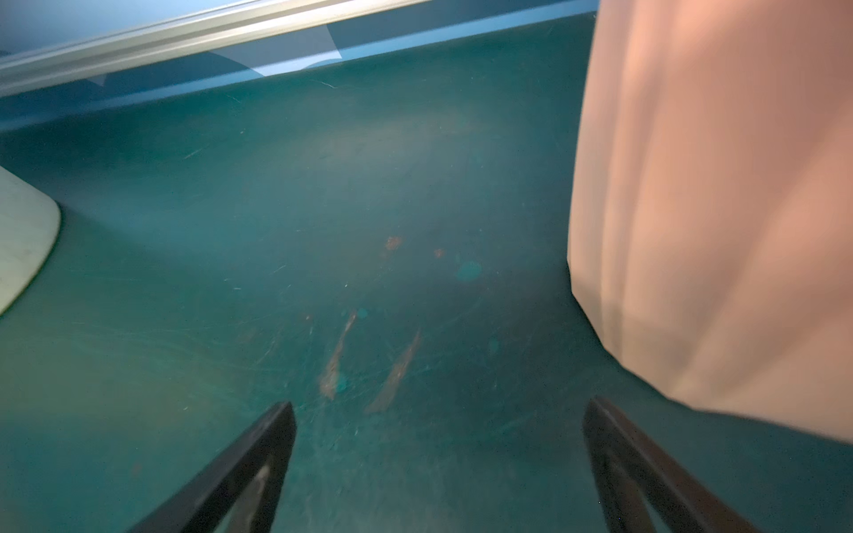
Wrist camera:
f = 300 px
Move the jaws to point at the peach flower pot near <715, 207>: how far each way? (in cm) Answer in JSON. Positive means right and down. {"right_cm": 6.9, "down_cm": -6.3}
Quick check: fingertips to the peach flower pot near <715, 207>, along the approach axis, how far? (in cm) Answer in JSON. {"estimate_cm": 1.2}
